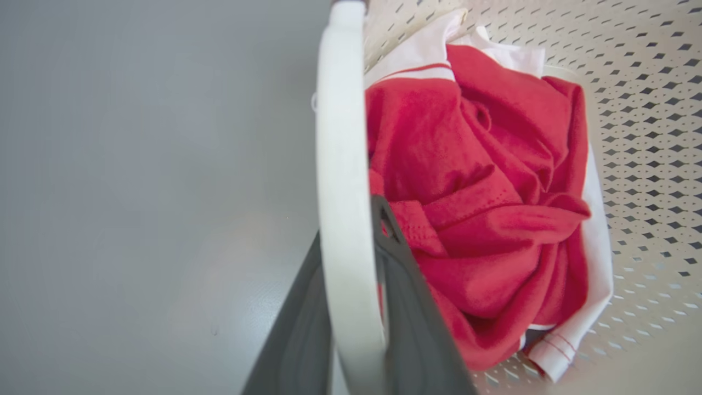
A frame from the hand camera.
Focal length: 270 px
Not the pixel distance, the real one: how far is pixel [475, 191] from pixel [439, 60]? Answer in a sentence.
Answer: The real-world distance between pixel [475, 191] and pixel [439, 60] is approximately 7.0 cm.
Give me the range from the camera to pixel [500, 227]. Answer in a sentence.
Answer: Seen from the camera, pixel [500, 227] lies at a depth of 11.9 cm.
how far is pixel [430, 58] from pixel [473, 155] in real life
Answer in a sentence.
Answer: The segment joining pixel [473, 155] and pixel [430, 58] has a length of 5.8 cm.
